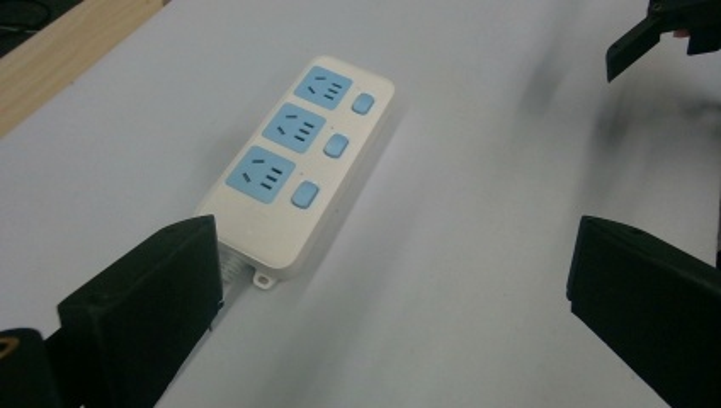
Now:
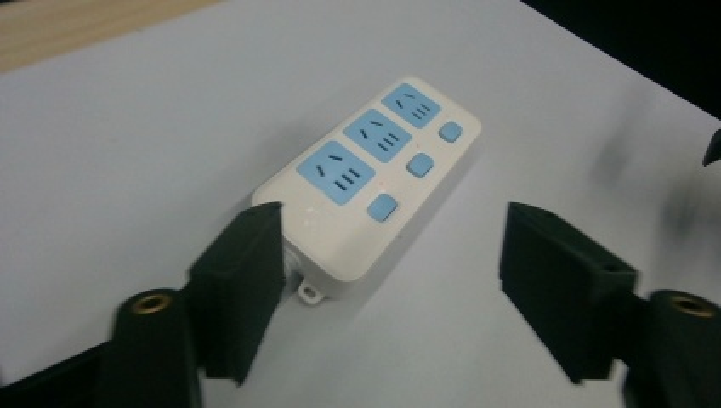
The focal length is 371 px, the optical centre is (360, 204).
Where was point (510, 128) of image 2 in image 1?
[436, 73]
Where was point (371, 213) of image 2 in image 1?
[296, 203]
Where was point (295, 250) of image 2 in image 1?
[236, 252]
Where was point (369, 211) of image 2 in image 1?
[294, 202]
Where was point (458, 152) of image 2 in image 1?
[372, 121]
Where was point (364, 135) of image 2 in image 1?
[282, 131]
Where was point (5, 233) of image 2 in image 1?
[18, 294]
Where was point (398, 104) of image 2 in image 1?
[310, 90]
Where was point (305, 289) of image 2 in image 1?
[259, 278]
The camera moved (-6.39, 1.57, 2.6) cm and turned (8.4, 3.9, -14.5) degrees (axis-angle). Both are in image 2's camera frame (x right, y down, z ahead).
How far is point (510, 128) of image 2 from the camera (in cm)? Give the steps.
In image 1: (436, 73)
Lens distortion: small
Corrected for the turn = (436, 73) rotated by (-8.4, -3.9, 14.5) degrees = (430, 151)
Shift in x = 430 − 510 = -80 px
Pixels from centre = 430 − 360 = 70 px
Depth = (focal length × move right − pixels from centre × move ahead) ÷ shift = (371 × (-6.39) − 70 × 2.6) ÷ (-80) = (-2370.69 − 182) ÷ (-80) = -2552.69 ÷ (-80) = 31.9 cm
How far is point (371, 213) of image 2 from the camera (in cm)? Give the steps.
In image 1: (296, 203)
Lens distortion: small
Corrected for the turn = (296, 203) rotated by (-8.4, -3.9, 14.5) degrees = (265, 238)
Shift in x = 265 − 371 = -106 px
Pixels from centre = 265 − 360 = -95 px
Depth = (focal length × move right − pixels from centre × move ahead) ÷ shift = (371 × (-6.39) − (-95) × 2.6) ÷ (-106) = (-2370.69 − (-247)) ÷ (-106) = -2123.69 ÷ (-106) = 20.0 cm
